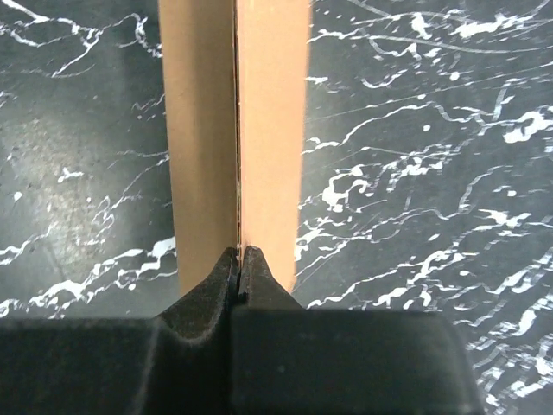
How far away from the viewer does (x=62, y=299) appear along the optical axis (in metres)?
0.260

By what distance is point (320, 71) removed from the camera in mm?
283

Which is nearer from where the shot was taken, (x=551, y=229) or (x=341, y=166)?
(x=341, y=166)

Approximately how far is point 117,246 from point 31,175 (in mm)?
72

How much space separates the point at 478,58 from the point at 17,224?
38.1 centimetres

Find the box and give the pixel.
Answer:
(234,130)

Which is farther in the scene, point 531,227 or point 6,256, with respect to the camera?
point 531,227

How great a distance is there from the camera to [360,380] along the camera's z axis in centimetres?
3.0

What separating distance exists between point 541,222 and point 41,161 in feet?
1.508

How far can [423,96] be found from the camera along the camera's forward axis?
0.317 metres

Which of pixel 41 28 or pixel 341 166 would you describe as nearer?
pixel 41 28

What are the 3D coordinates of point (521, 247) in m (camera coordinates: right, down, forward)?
(0.255, 0.042, 0.396)

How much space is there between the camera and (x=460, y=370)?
0.101 ft

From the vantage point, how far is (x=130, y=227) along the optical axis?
10.42 inches

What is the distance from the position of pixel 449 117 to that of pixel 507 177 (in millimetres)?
96

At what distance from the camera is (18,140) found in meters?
0.230

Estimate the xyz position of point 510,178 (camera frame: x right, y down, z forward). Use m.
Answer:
(0.226, -0.028, 0.369)

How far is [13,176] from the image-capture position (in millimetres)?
233
